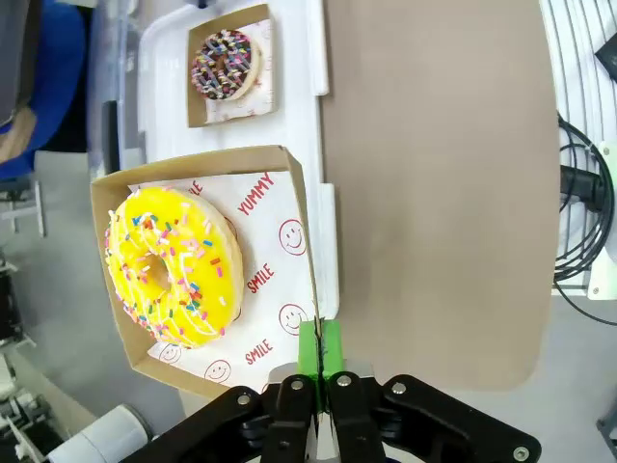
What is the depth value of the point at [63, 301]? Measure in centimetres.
250.3cm
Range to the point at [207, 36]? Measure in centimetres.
41.1cm
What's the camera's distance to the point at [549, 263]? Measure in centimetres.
32.2cm
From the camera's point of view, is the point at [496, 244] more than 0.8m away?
no
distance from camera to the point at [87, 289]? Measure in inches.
89.2in
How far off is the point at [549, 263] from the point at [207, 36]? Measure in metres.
0.515m
